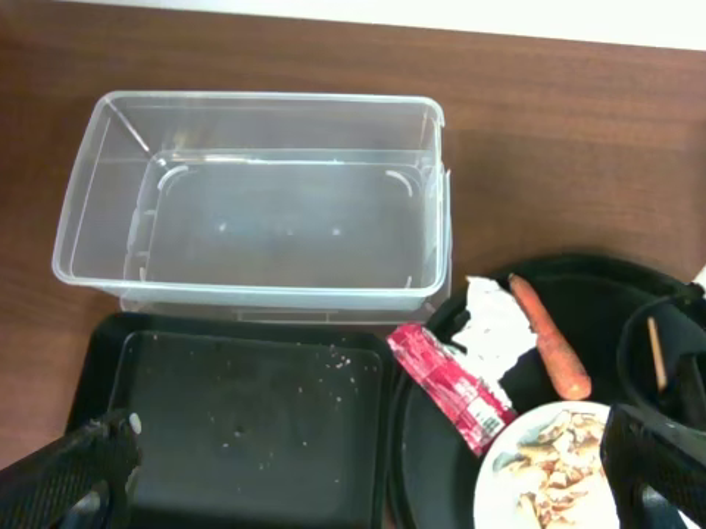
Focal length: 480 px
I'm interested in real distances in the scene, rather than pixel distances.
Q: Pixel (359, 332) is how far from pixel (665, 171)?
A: 38.2 cm
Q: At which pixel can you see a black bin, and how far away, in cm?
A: (256, 426), 43.9 cm
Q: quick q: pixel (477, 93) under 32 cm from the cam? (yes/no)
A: no
